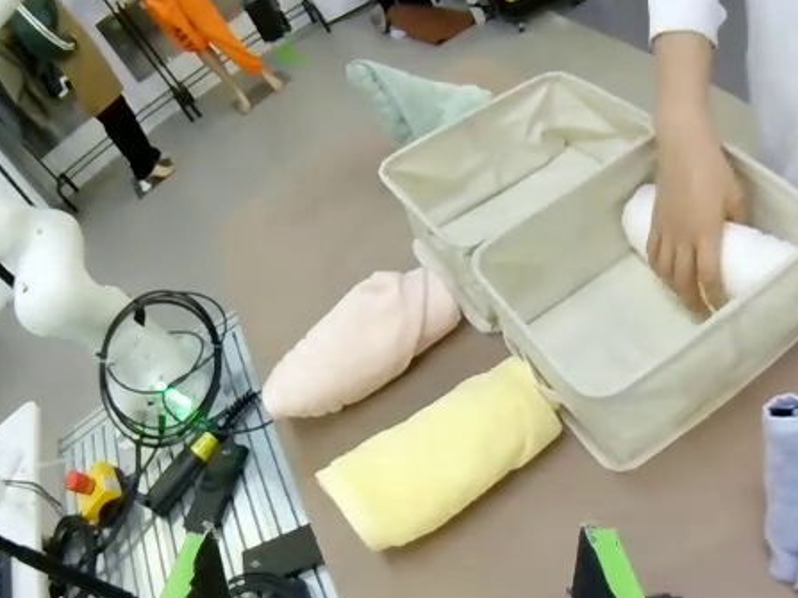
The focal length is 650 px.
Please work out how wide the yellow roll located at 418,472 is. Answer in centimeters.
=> Somewhere near 10 cm.
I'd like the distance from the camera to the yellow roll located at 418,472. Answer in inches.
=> It's 23 in away.
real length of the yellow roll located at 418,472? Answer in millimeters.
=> Roughly 210 mm.
